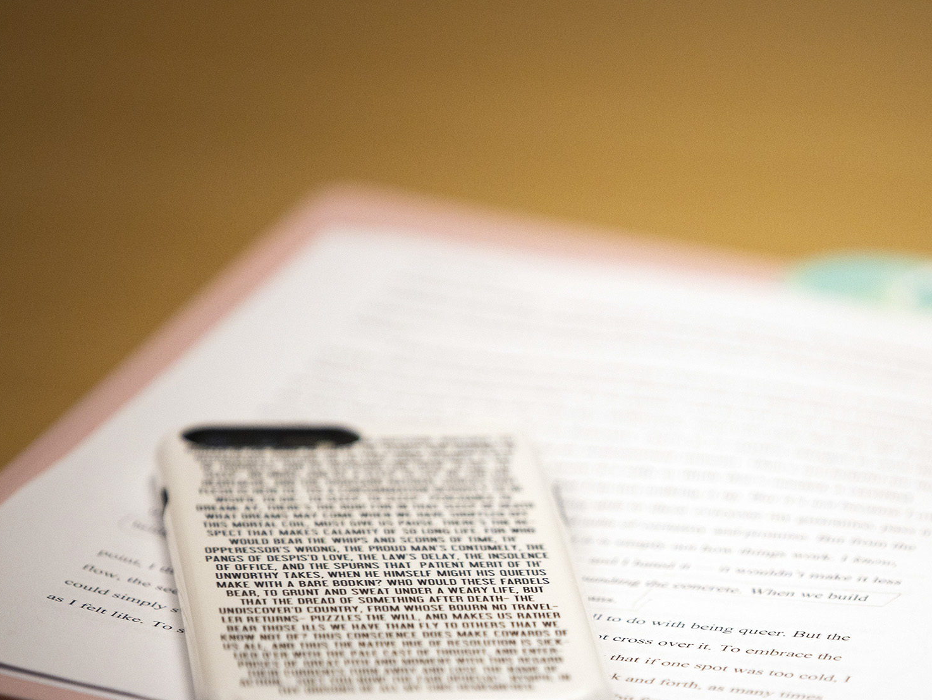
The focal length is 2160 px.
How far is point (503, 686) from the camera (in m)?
0.425
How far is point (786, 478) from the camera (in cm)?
52.7
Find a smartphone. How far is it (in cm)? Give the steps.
Position in the image: (379, 591)
Edge pixels: (164, 518), (603, 670)
Span in the image = sqrt((603 - 164)^2 + (670 - 518)^2) = 465 px
Physical span ≈ 9.6 cm
Distance = focal length * physical span / span in the image = 2160 * 9.6 / 465 = 44.6 cm
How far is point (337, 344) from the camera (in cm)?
58.1
